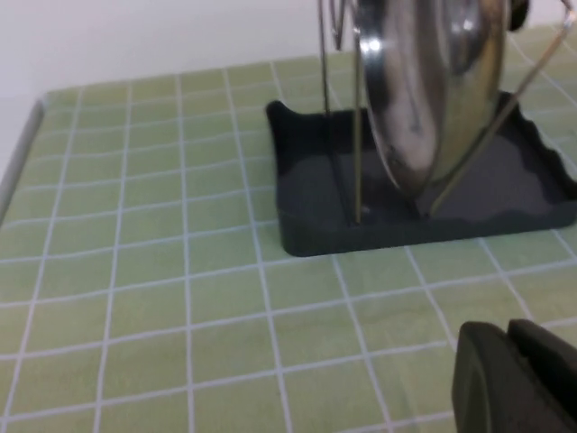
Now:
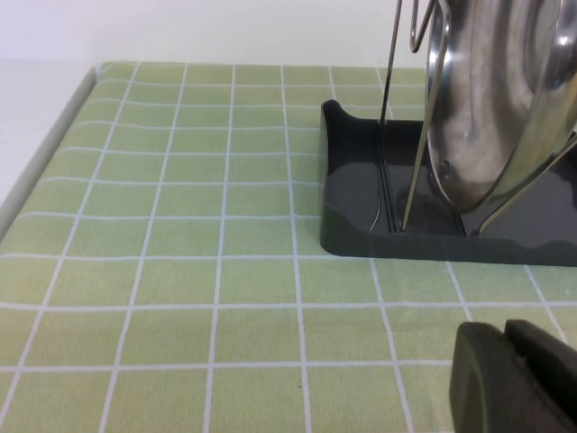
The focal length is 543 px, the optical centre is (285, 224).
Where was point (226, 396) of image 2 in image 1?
[209, 415]
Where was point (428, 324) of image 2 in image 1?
[393, 311]
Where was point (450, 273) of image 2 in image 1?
[409, 258]
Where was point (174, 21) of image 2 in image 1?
[111, 41]
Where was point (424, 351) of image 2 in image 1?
[391, 339]
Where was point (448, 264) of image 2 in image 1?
[406, 249]
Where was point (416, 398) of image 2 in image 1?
[388, 386]
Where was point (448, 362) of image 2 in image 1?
[416, 347]
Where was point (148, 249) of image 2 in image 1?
[116, 280]
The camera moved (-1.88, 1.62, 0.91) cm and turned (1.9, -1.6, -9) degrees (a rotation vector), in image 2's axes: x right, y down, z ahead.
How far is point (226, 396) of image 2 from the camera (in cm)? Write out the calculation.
In image 1: (209, 415)
Lens distortion: small
Without the rotation = (209, 415) rotated by (-1.9, 1.6, 9) degrees = (193, 421)
Disparity in x = 193 − 226 = -33 px
Pixels from centre = 193 − 285 = -92 px
Depth = (focal length × move right − pixels from centre × move ahead) ÷ disparity = (543 × (-1.88) − (-92) × 0.91) ÷ (-33) = (-1020.84 − (-83.72)) ÷ (-33) = -937.12 ÷ (-33) = 28.4 cm
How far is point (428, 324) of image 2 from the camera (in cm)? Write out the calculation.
In image 1: (393, 311)
Lens distortion: small
Without the rotation = (393, 311) rotated by (-1.9, 1.6, 9) degrees = (393, 347)
Disparity in x = 393 − 428 = -35 px
Pixels from centre = 393 − 285 = 108 px
Depth = (focal length × move right − pixels from centre × move ahead) ÷ disparity = (543 × (-1.88) − 108 × 0.91) ÷ (-35) = (-1020.84 − 98.28) ÷ (-35) = -1119.12 ÷ (-35) = 32.0 cm
